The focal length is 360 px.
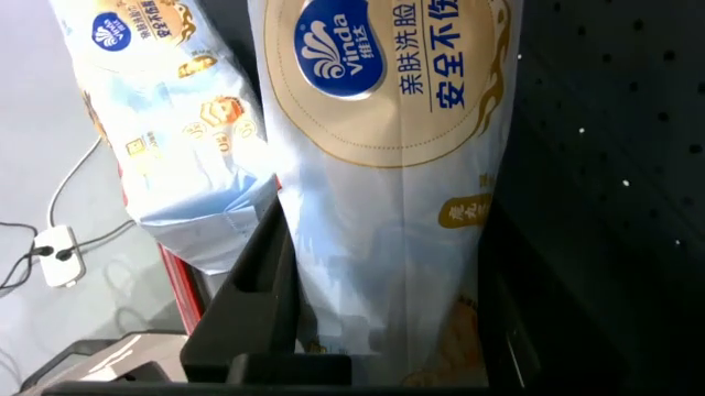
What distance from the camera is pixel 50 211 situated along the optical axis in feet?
3.654

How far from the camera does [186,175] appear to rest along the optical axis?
16.2cm

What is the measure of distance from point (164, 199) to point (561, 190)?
279 millimetres

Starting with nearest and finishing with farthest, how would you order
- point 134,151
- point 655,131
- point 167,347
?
point 134,151 → point 655,131 → point 167,347

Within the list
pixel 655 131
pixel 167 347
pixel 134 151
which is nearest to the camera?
pixel 134 151

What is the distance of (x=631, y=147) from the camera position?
246 millimetres

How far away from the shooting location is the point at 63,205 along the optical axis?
1127 millimetres

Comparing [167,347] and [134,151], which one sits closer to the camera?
[134,151]

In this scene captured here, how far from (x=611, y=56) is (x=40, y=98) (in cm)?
153.8

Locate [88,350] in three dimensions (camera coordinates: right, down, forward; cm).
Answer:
(-63.4, 37.0, 87.8)

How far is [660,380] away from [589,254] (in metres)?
0.087

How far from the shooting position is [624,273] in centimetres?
25.9

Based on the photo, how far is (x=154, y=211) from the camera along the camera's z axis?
155 millimetres

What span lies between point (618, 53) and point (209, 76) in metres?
0.255

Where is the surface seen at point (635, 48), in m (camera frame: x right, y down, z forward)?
(0.180, -0.094, 0.226)

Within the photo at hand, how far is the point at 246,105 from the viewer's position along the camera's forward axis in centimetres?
17.6

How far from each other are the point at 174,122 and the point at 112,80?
1.76 inches

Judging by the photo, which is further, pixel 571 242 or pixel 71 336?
pixel 71 336

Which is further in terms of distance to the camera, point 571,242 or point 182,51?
point 571,242

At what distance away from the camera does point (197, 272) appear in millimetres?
253

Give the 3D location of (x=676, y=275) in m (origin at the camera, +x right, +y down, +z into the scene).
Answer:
(0.223, 0.053, 0.245)

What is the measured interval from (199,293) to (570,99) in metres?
0.306

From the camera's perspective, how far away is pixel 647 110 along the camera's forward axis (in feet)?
0.759
